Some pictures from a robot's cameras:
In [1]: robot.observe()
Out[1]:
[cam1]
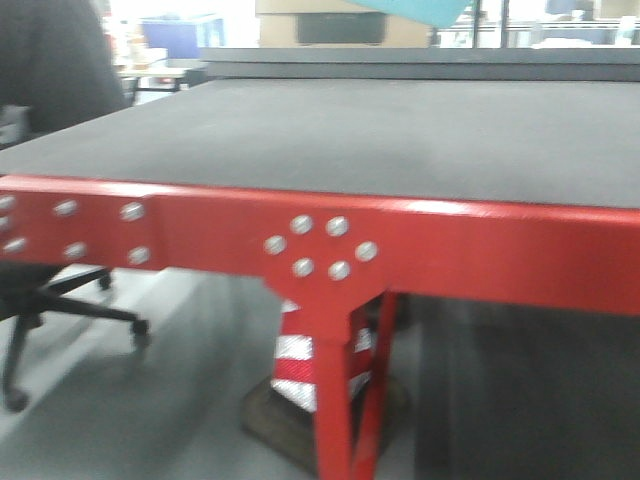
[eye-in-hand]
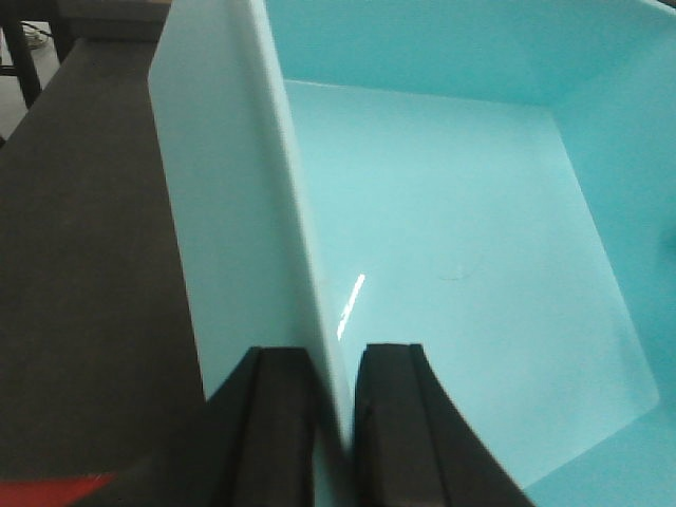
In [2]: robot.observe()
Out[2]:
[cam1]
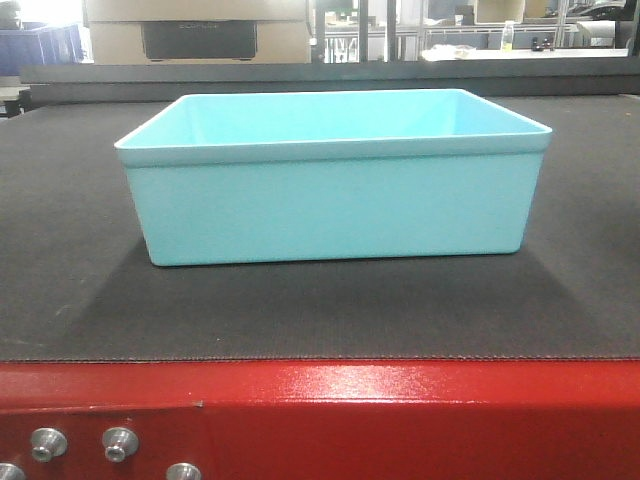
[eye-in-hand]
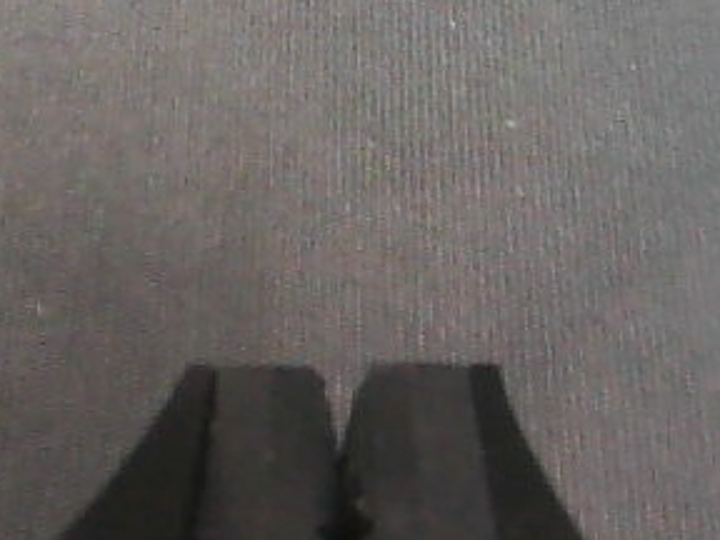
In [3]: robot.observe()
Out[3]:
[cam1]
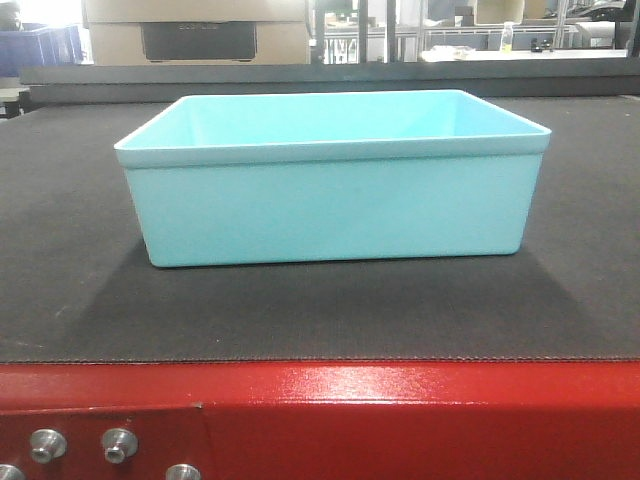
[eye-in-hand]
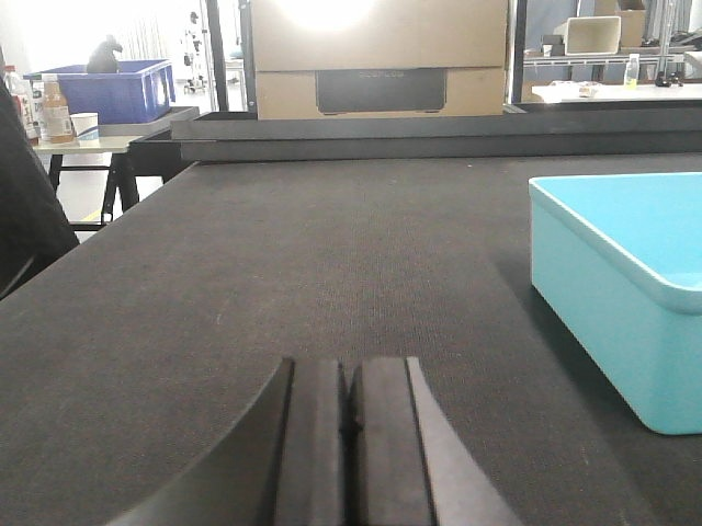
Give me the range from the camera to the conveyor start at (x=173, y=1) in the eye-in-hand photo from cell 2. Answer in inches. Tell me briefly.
Its depth is about 12.7in.
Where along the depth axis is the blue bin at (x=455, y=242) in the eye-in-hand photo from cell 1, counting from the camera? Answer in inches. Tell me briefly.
That's 10.6in.
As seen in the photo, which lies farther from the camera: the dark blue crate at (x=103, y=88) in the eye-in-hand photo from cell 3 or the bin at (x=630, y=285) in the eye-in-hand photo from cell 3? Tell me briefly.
The dark blue crate lies farther out.
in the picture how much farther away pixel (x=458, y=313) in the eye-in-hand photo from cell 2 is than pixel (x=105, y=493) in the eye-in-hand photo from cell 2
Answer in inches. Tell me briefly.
Looks like 8.2in.
